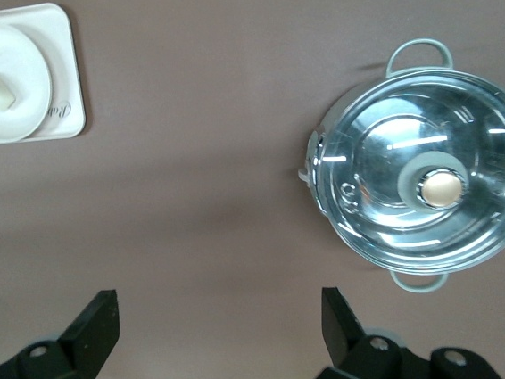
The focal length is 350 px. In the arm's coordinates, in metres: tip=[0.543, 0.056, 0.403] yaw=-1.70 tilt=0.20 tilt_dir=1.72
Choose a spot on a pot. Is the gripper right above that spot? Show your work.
Pot: at (414, 172)
Spot straight below the gripper: (282, 163)
Offset right in the image ≈ 0.152 m
Offset up in the image ≈ 0.019 m, ignoring height (the point only appears below the landing spot because of the viewpoint)
Image right, in the arm's axes = (cos(yaw), sin(yaw)) = (cos(-1.70), sin(-1.70)) = (-0.129, -0.992)
Image up, in the arm's axes = (-sin(yaw), cos(yaw)) = (0.992, -0.129)
Move = offset right * image right + offset up * image up = 0.152 * (-0.129, -0.992) + 0.019 * (0.992, -0.129) = (-0.001, -0.153) m
New position = tip + move = (0.543, 0.056) + (-0.001, -0.153) = (0.542, -0.097) m
Length of the move = sqrt((-0.001)^2 + (-0.153)^2) = 0.153 m
Lined up (within 0.02 m)? 0.153 >= 0.02, so no
